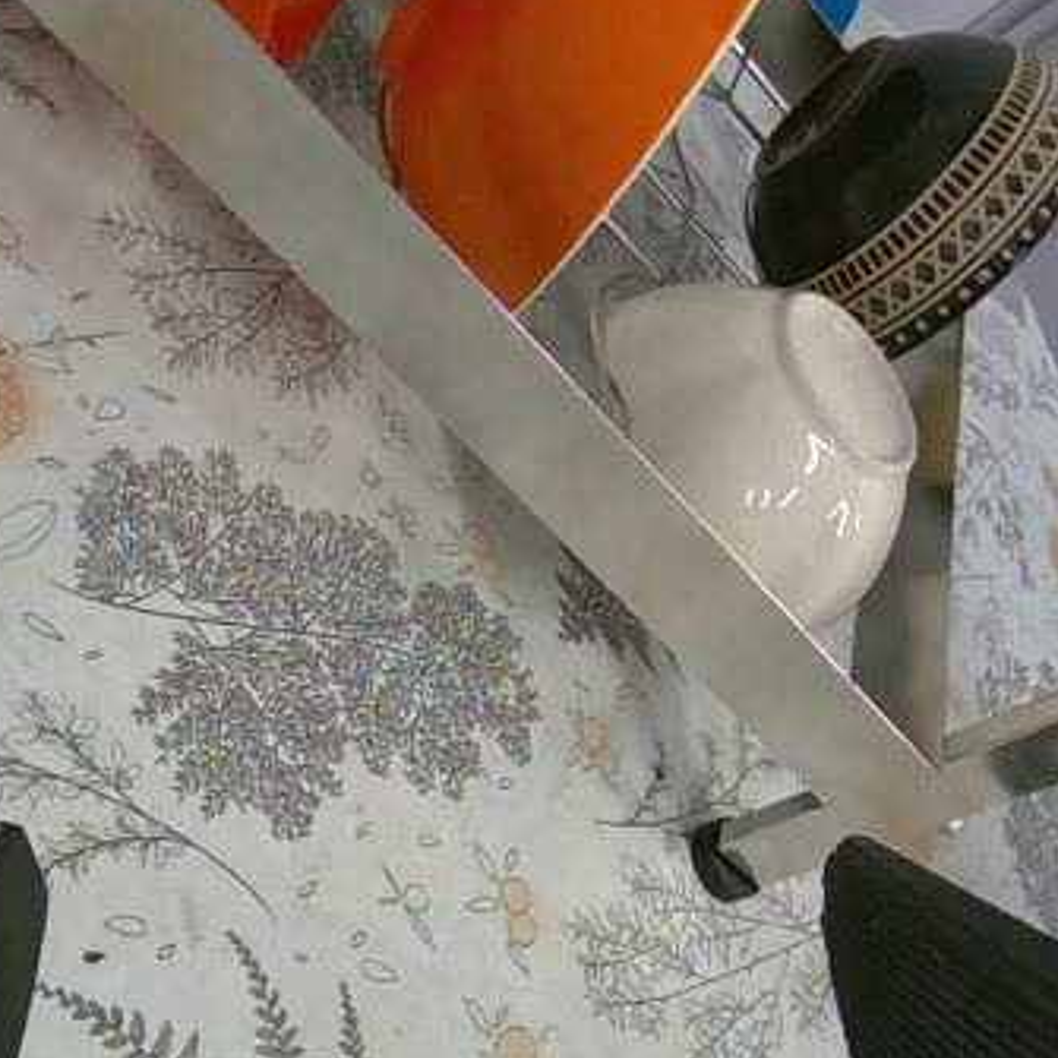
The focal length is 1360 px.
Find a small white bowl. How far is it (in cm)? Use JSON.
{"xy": [772, 421], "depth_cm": 31.1}
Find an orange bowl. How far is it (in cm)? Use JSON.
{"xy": [557, 36], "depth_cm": 25.8}
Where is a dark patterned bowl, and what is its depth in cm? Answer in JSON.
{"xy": [930, 153], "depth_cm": 37.8}
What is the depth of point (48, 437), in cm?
27.8
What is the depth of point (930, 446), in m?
0.406
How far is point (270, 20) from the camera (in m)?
0.268
